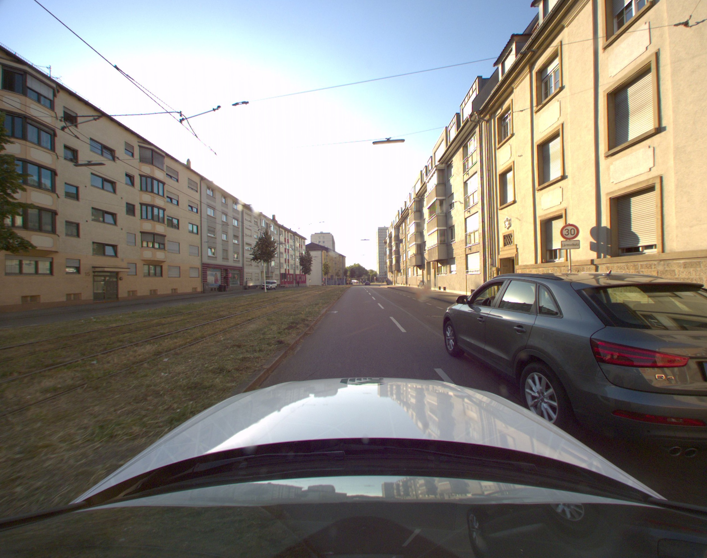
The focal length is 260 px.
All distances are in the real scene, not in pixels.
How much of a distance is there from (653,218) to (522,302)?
7.79m

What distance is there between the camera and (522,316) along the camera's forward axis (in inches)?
115

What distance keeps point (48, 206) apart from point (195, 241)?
16544mm

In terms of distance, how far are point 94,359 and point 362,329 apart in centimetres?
590

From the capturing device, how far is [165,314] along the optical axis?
12344 mm

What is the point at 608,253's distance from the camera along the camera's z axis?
8.77 meters

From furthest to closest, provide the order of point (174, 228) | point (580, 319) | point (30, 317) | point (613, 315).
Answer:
point (174, 228)
point (30, 317)
point (580, 319)
point (613, 315)

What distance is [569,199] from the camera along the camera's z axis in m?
10.3

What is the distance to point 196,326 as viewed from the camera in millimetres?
8627

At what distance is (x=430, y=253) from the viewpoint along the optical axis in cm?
2644

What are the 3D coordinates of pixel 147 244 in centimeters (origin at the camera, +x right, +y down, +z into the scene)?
(-2082, -317, 2613)

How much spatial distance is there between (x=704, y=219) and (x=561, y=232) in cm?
359

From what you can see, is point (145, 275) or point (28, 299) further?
point (145, 275)

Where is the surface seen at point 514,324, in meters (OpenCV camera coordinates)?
(1.80, 0.54, 3.06)

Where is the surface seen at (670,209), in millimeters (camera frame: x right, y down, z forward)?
(8256, -1786, 6996)

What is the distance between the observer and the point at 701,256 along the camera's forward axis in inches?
248

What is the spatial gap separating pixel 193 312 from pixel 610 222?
57.0ft

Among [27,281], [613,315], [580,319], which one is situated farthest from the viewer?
[27,281]

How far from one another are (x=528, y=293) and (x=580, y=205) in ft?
30.9

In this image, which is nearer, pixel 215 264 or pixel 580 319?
pixel 580 319

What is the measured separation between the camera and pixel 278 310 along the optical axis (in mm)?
12751

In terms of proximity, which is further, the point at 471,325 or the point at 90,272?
the point at 90,272

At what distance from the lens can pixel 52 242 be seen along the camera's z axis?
17.8 metres
